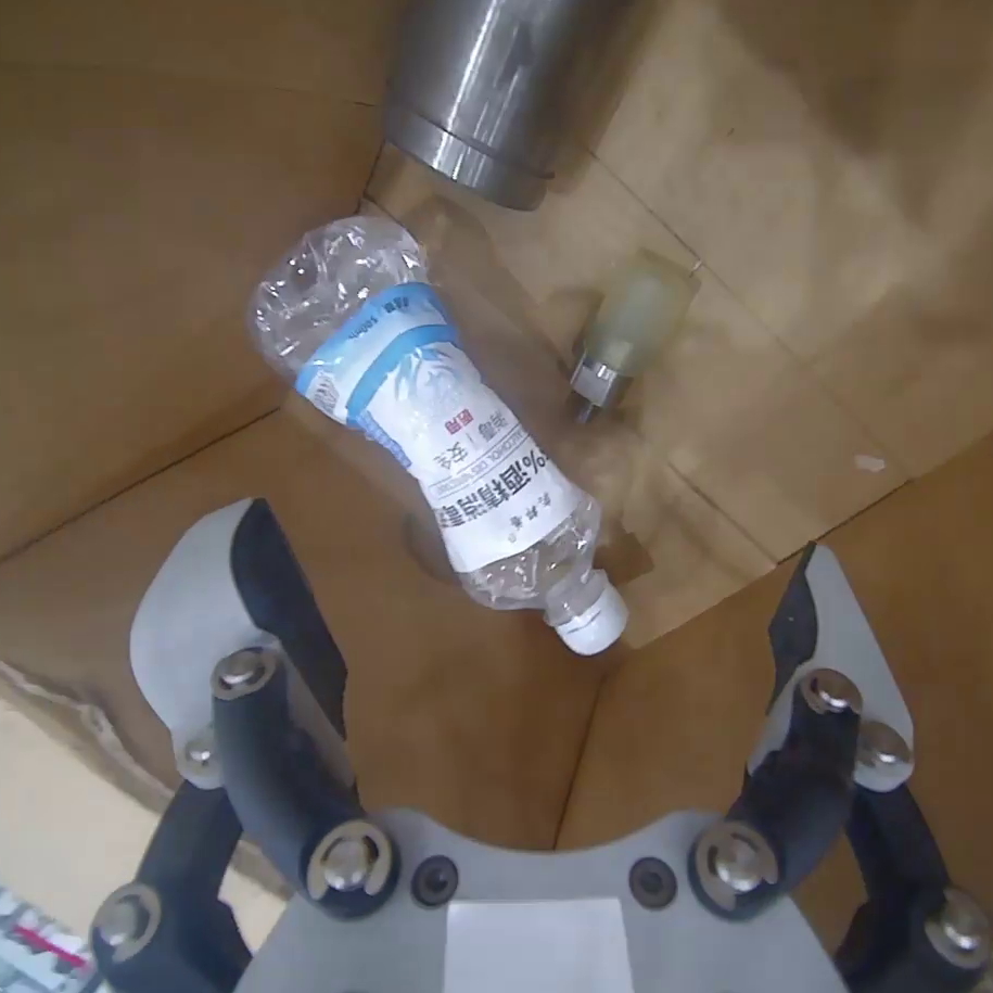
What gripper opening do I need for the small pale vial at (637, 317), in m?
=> Somewhere near 0.03 metres.
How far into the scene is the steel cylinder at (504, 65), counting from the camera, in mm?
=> Somewhere near 120 millimetres.
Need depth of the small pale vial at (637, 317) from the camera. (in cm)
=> The small pale vial at (637, 317) sits about 18 centimetres away.
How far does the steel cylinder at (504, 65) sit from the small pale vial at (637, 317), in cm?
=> Close to 8 centimetres.
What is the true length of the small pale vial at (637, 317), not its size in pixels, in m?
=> I'd guess 0.06 metres.
